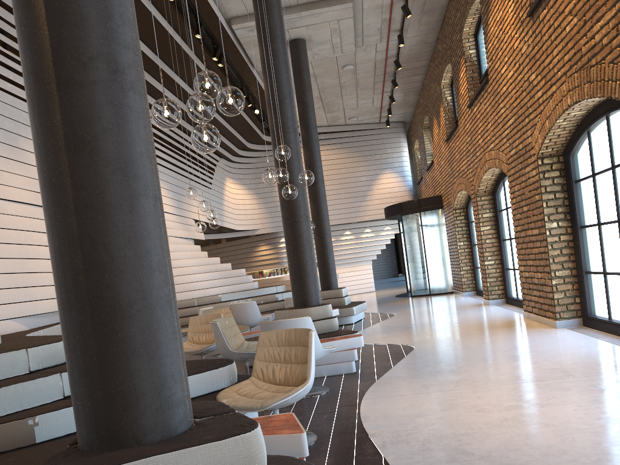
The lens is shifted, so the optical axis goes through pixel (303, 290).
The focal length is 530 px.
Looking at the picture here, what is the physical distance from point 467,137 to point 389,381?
23.7 feet

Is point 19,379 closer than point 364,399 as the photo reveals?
Yes

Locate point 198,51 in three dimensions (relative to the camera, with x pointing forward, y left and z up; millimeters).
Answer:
(11007, 2175, 4917)

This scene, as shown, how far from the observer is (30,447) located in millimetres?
3100

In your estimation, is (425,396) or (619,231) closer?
(425,396)

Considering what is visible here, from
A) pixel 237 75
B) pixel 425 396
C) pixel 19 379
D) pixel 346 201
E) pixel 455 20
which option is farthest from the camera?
pixel 346 201

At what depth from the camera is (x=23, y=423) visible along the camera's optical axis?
309 centimetres

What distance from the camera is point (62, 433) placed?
322 centimetres

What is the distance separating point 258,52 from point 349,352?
27.2 ft

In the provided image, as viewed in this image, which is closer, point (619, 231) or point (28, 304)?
point (619, 231)

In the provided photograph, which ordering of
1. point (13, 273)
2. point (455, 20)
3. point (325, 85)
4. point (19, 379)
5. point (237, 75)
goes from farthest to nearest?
point (325, 85), point (237, 75), point (455, 20), point (13, 273), point (19, 379)

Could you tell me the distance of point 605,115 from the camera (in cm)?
558

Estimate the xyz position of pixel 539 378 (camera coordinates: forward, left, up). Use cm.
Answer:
(454, -201, -75)

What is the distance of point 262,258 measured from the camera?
66.3ft

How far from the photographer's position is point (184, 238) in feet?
42.3

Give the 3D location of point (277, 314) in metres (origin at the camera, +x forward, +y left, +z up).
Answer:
(7.01, 0.35, -0.32)

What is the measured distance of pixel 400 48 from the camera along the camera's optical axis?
12.8 m

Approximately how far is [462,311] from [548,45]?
534 centimetres

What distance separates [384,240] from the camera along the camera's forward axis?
69.0 feet

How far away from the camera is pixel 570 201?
22.1ft

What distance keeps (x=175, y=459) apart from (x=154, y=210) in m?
0.78

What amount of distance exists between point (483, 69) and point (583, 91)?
5.18m

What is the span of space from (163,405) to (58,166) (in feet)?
2.62
